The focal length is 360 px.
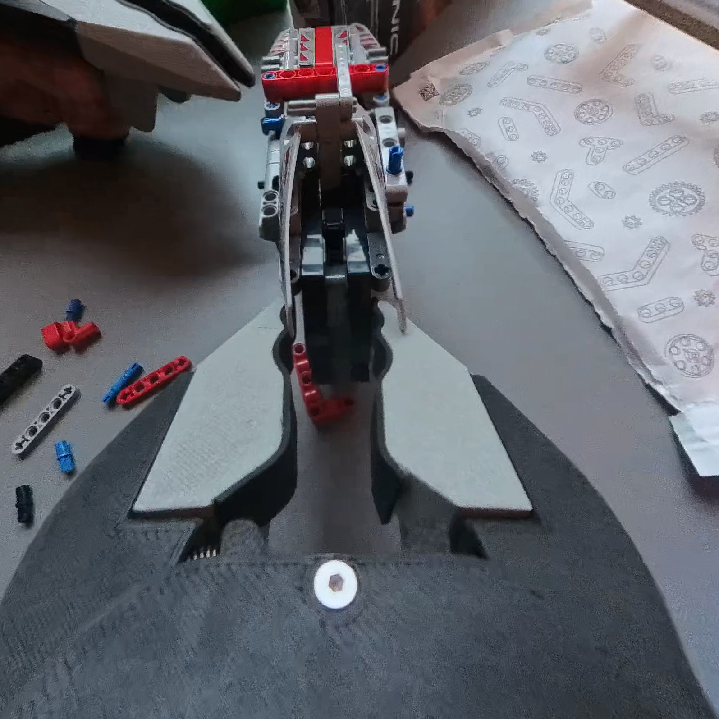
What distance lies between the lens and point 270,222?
12.0 centimetres

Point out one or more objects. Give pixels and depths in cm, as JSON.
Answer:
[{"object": "table", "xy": [163, 202], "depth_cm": 22.3}]

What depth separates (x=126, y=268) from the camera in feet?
0.679

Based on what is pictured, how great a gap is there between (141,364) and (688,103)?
0.317m

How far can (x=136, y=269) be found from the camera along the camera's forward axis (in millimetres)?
206

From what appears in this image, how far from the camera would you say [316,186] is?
135 mm

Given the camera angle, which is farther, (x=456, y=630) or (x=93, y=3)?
(x=93, y=3)

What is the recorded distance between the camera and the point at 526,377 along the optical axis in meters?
0.177

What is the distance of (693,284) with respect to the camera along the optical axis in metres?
0.170

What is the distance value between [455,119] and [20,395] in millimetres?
297

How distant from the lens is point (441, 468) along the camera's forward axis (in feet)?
0.241

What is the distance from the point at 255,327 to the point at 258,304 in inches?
3.59

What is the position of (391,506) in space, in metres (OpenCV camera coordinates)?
(0.006, 0.030, 0.079)

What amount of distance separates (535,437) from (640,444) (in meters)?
0.117

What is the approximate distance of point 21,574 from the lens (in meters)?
0.053

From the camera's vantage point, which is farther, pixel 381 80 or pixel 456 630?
pixel 381 80

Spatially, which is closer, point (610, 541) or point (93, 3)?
point (610, 541)

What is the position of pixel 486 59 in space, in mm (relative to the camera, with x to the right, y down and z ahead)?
(85, -205, 239)
